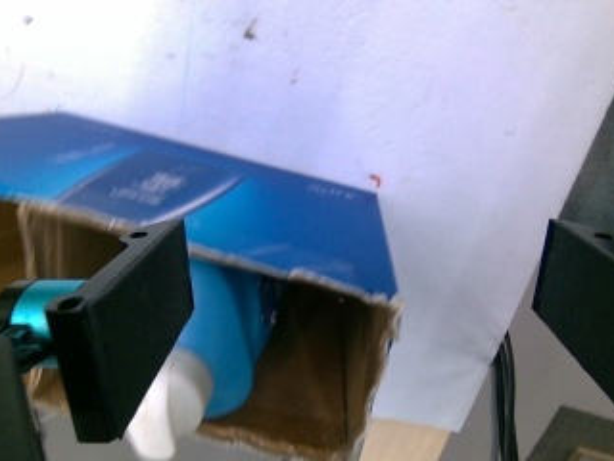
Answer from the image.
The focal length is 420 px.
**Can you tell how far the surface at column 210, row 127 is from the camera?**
Its depth is about 31.4 cm.

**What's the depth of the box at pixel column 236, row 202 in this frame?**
It's about 22.7 cm away.

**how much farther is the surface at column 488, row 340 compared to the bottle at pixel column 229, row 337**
Approximately 17.7 cm.

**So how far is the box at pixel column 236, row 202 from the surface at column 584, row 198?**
It's about 33.9 cm.

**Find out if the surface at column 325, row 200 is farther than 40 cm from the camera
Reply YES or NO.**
NO

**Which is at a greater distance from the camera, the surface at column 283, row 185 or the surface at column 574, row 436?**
The surface at column 574, row 436, by depth.

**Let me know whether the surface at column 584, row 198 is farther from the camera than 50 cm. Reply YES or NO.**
NO

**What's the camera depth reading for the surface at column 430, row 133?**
It's 30.2 cm away.

